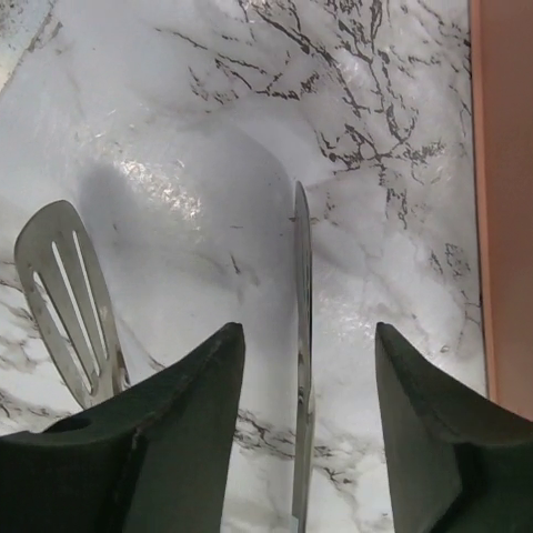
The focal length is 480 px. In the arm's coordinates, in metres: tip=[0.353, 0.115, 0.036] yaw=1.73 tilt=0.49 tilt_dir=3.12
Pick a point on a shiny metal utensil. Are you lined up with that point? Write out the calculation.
Shiny metal utensil: at (54, 252)
Where the gripper would land: (305, 302)
Error right in the picture ≈ -0.076 m
Error up in the picture ≈ 0.024 m
Picture right, in the arm's axes = (cos(yaw), sin(yaw)) = (cos(1.73), sin(1.73)) = (-0.159, 0.987)
Picture up, in the arm's axes = (-sin(yaw), cos(yaw)) = (-0.987, -0.159)
Move = error right × picture right + error up × picture up = -0.076 × (-0.159, 0.987) + 0.024 × (-0.987, -0.159) = (-0.012, -0.079) m
Target = tip + move = (0.353, 0.115) + (-0.012, -0.079) = (0.341, 0.036) m
Length of the move = √((-0.012)² + (-0.079)²) = 0.080 m
Lined up (within 0.02 m)? 0.080 ≥ 0.02, so no
